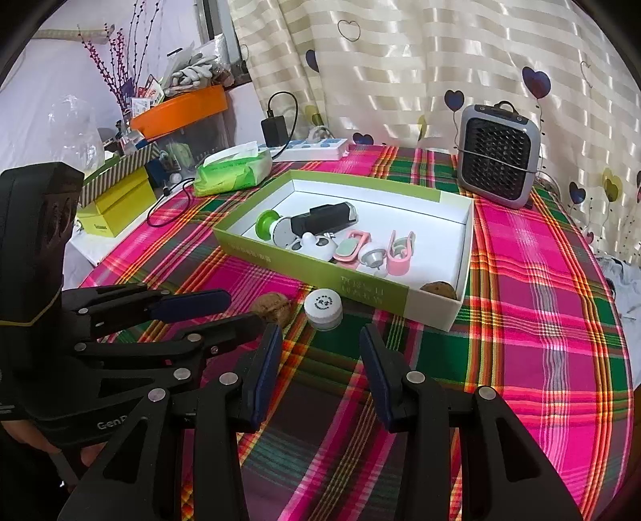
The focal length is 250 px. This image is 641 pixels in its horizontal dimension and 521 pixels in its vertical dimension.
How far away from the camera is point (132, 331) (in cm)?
19.8

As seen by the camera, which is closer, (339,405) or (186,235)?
(339,405)

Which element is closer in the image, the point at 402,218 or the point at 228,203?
the point at 402,218

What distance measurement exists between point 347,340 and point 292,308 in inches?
2.09

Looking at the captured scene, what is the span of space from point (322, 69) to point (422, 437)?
0.549 meters

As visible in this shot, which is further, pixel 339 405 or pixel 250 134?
pixel 250 134

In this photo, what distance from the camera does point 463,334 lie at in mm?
155

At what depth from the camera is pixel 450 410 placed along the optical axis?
63mm

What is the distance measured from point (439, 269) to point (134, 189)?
0.573 meters

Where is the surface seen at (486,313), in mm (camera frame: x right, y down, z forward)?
(133, 35, 162)

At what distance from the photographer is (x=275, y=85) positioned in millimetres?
441

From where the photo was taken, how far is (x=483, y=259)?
20.2cm

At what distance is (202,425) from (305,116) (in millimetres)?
577

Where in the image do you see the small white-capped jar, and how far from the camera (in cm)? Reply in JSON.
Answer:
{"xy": [323, 308], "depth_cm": 17.1}

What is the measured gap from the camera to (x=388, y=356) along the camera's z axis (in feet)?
0.298

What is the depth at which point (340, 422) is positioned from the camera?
12.8 cm

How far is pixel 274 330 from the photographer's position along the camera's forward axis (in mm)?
110

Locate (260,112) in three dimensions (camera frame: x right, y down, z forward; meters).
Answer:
(-0.155, -0.408, 0.536)
